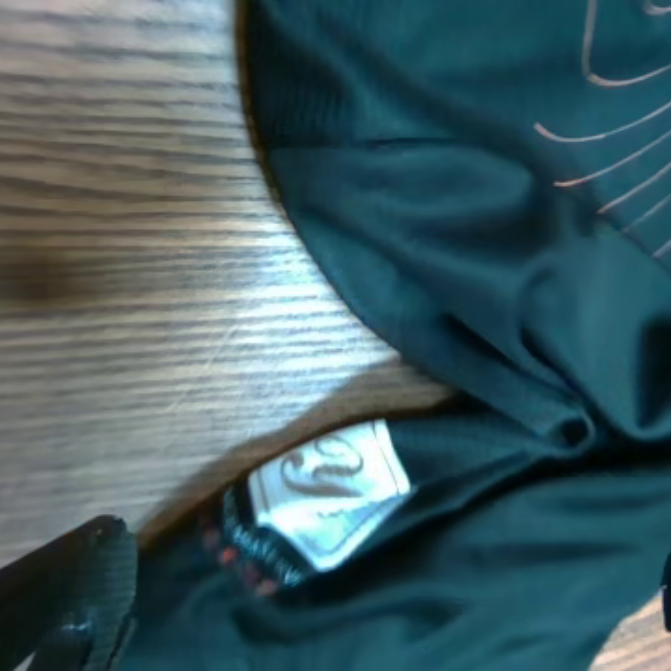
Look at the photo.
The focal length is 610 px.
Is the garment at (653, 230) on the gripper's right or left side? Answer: Right!
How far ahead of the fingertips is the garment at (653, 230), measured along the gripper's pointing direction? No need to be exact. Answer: 0.09 meters in the pointing direction.
